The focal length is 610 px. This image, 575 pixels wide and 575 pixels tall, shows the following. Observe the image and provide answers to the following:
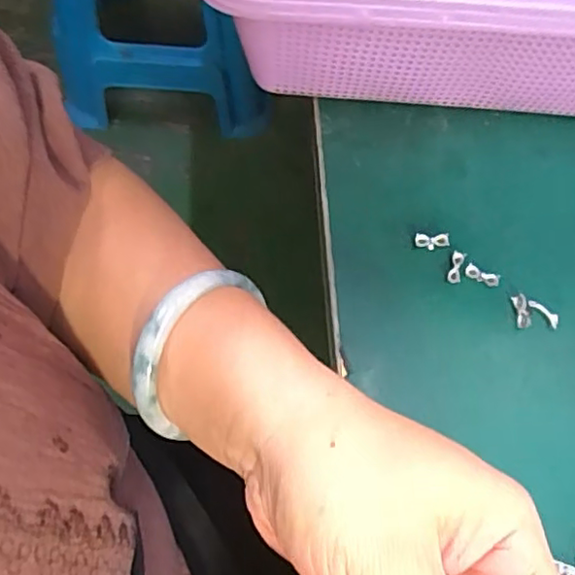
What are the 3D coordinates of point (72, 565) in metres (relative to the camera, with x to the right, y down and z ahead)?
(-0.065, 0.084, 0.185)

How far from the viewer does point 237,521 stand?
38.0cm

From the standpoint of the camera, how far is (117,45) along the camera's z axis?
1.048 meters

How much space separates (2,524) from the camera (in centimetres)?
16.6

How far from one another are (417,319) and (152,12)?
1.271m

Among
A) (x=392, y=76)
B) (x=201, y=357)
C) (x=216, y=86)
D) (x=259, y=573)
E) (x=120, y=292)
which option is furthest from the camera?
(x=216, y=86)

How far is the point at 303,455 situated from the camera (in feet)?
0.563

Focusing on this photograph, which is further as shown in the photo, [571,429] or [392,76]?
[392,76]

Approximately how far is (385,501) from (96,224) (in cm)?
16.3

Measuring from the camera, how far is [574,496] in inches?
9.24

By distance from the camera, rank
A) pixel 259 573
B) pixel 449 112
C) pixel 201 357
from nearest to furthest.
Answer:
pixel 201 357, pixel 449 112, pixel 259 573

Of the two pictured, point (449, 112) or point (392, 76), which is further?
point (449, 112)

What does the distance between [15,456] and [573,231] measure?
0.851 ft

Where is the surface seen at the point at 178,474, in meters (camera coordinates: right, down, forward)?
(-0.068, 0.117, 0.383)

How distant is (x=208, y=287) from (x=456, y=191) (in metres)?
0.143

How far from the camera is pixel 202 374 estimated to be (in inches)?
8.07

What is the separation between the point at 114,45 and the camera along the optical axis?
3.436ft

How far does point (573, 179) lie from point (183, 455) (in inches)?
10.77

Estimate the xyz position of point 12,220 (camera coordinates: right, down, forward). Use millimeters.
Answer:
(-104, -25, 231)

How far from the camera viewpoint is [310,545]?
0.163m

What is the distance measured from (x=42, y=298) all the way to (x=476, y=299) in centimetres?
18.5

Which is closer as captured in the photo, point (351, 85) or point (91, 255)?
point (91, 255)

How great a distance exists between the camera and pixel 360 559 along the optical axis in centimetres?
15.8
